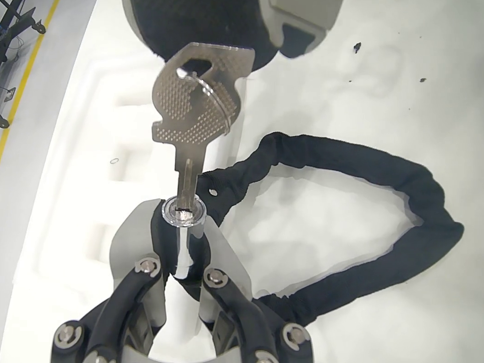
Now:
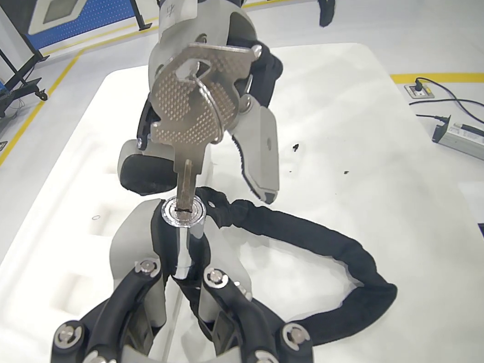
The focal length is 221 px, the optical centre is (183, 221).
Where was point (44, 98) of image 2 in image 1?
[42, 30]
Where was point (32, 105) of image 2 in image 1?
[31, 42]
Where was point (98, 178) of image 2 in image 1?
[110, 114]
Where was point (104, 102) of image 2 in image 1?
[105, 17]
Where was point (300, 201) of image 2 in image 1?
[362, 121]
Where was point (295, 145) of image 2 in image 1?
[357, 45]
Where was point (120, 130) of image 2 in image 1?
[128, 50]
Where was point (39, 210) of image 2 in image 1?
[54, 158]
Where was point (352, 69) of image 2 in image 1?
out of view
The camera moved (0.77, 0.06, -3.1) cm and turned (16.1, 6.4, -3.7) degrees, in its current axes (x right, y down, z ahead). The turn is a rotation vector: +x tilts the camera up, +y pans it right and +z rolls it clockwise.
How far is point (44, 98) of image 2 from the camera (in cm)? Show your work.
Same point in image 1: (42, 30)
Lens distortion: too large to triangulate
Depth ≈ 206.6 cm
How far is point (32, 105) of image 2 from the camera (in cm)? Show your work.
Same point in image 1: (31, 42)
Lens distortion: too large to triangulate
Depth ≈ 208.6 cm
